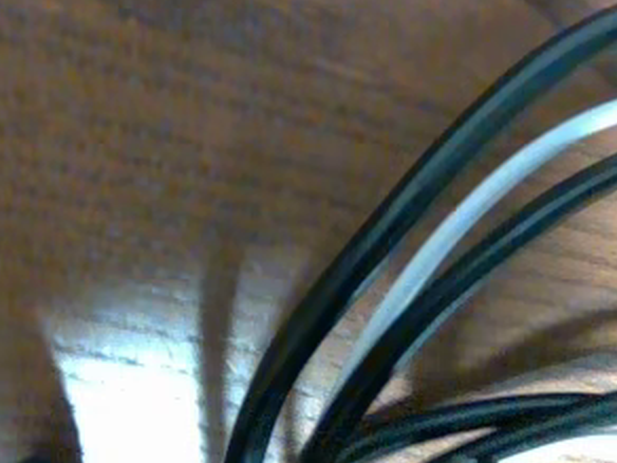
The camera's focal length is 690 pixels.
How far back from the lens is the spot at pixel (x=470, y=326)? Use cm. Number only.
10.2
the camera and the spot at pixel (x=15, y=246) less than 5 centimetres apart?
No.
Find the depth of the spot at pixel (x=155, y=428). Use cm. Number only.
9.4
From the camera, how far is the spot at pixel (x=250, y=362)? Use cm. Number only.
9.5
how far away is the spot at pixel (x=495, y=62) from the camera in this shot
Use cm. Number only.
8.9
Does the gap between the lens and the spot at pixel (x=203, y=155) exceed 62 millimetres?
Yes.
